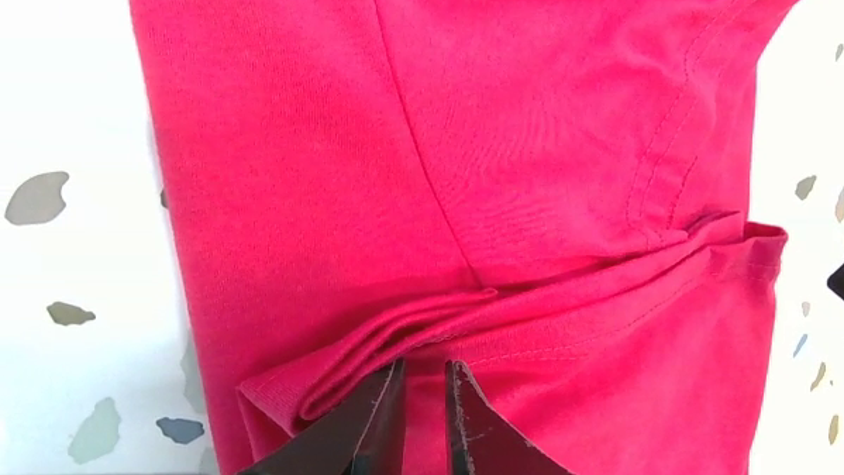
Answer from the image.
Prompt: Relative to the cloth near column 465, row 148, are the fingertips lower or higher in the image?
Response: Lower.

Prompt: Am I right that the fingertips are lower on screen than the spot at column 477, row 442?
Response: No.

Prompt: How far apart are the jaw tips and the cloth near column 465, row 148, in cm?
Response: 6.2 centimetres.

